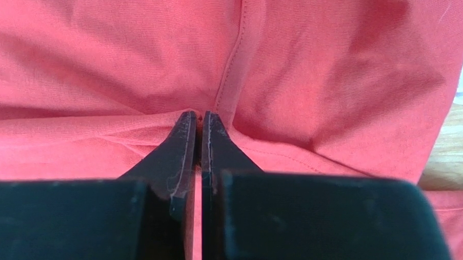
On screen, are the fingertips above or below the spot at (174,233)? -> Above.
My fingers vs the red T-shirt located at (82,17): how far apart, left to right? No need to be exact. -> Left: 6 centimetres.
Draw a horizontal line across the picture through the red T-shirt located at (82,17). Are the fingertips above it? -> No.
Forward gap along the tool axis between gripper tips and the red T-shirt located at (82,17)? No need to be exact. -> 5 centimetres.
